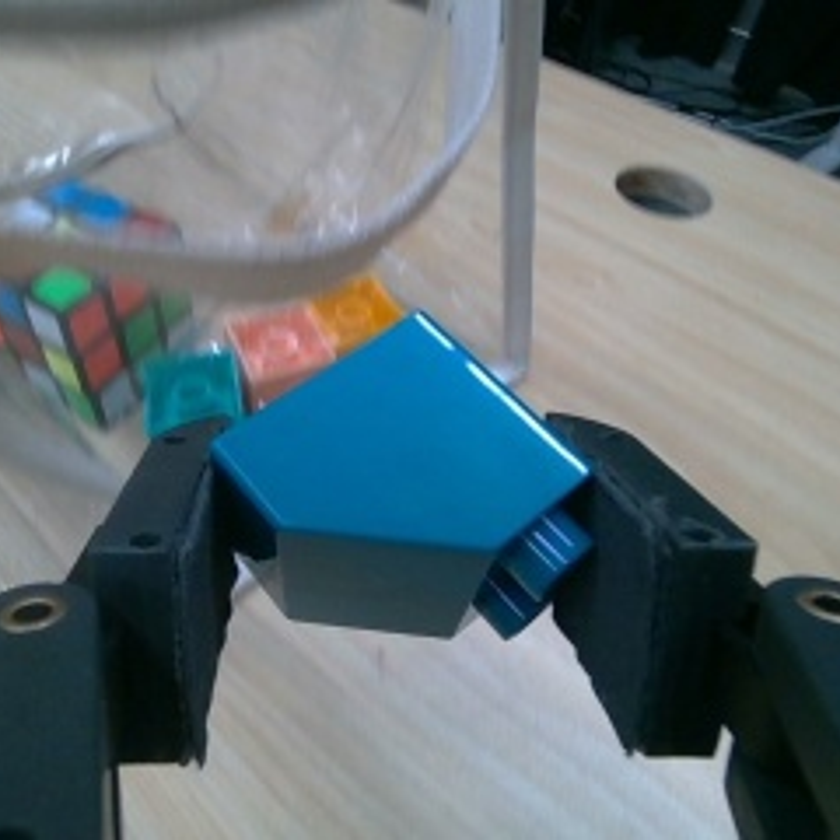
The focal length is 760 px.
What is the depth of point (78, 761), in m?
0.049
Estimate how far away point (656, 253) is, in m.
0.361
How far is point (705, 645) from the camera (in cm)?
7.1
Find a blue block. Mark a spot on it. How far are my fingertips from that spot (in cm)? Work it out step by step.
Where the fingertips would meet: at (384, 464), depth ≈ 11.2 cm
Blue block: at (397, 463), depth ≈ 8.6 cm
Ahead = object depth - fingertip depth = 8.6 - 11.2 = -2.6 cm
Right of the fingertips ≈ -0.1 cm
Down from the fingertips ≈ -0.2 cm
Total distance = √(ahead² + right² + down²) = √((-2.6)² + (-0.1)² + (-0.2)²) = 2.6 cm
